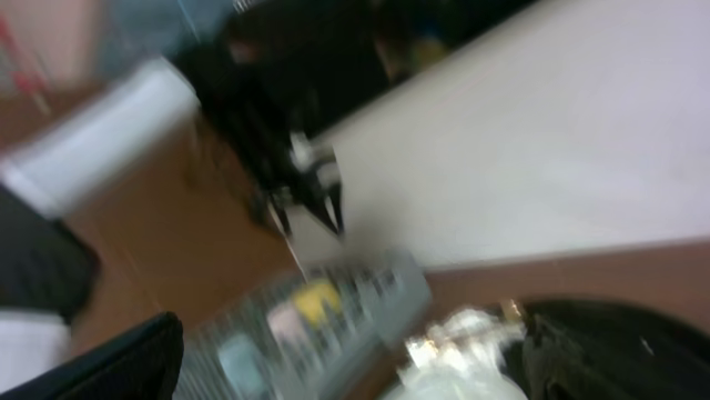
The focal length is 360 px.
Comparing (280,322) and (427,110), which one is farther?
(427,110)

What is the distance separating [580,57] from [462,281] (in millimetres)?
415

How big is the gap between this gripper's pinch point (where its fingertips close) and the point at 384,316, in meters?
0.543

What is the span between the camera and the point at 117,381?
0.069 m

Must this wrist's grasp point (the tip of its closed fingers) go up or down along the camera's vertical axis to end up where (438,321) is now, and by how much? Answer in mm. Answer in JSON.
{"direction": "down", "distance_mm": 167}

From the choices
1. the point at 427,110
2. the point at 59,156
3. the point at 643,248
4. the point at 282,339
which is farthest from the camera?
the point at 427,110

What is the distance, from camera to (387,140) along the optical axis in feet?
2.508

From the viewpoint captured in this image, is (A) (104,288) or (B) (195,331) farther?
(B) (195,331)

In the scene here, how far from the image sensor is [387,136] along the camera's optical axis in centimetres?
76.1

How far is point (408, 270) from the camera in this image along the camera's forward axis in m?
0.680

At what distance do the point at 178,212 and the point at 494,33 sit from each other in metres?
0.819

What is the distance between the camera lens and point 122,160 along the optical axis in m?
0.350

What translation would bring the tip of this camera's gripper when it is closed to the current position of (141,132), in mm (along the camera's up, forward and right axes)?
(100, 260, -208)

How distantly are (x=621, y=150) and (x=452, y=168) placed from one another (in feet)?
0.873

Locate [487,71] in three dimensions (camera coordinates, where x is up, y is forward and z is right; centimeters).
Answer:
(20.7, 58.6, 22.2)

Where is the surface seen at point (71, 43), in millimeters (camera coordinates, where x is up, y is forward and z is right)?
(369, 850, -668)

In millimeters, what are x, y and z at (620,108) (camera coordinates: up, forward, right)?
(124, 489, 369)

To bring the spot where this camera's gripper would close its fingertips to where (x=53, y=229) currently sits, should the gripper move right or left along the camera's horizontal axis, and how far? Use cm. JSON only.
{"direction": "left", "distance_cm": 25.3}

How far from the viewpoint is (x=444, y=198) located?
0.728 meters

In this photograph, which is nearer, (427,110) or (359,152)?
(427,110)

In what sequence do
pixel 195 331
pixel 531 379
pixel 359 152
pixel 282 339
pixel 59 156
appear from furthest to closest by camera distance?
1. pixel 195 331
2. pixel 359 152
3. pixel 282 339
4. pixel 59 156
5. pixel 531 379

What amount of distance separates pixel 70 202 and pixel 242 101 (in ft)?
0.631

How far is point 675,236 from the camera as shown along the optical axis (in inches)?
19.97

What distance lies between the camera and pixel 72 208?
0.327 m

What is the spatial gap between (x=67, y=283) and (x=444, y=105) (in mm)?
592

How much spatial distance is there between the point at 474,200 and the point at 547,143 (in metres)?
0.168

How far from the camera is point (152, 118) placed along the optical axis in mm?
359
